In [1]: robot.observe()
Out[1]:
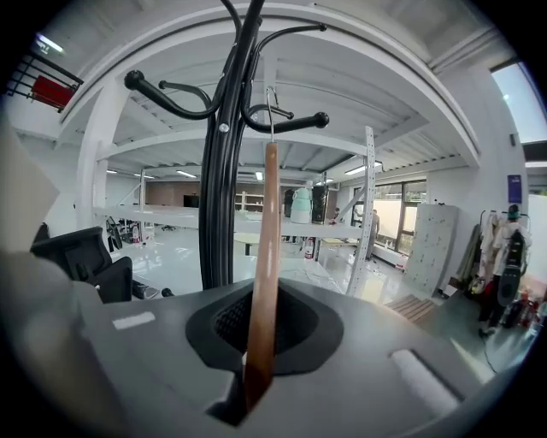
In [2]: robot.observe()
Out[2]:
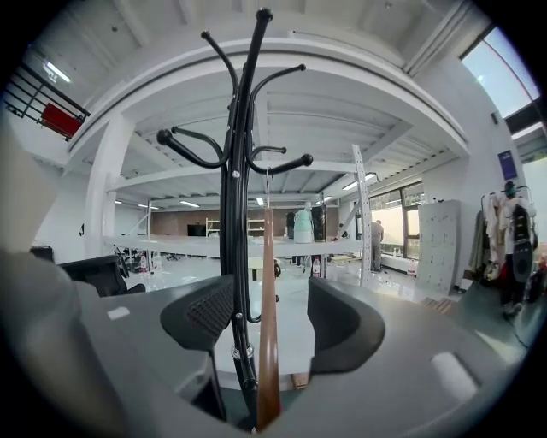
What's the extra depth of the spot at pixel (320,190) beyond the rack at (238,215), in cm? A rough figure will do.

Roughly 93 centimeters

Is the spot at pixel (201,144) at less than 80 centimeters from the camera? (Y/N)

N

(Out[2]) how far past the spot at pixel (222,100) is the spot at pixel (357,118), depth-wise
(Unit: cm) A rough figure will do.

Roughly 20 centimeters

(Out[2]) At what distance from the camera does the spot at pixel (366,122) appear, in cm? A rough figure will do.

Roughly 129 centimeters

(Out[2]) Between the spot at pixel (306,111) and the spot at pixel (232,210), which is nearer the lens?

The spot at pixel (232,210)

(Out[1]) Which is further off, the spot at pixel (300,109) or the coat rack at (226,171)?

The spot at pixel (300,109)

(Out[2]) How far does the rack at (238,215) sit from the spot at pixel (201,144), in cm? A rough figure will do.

Roughly 218 centimeters

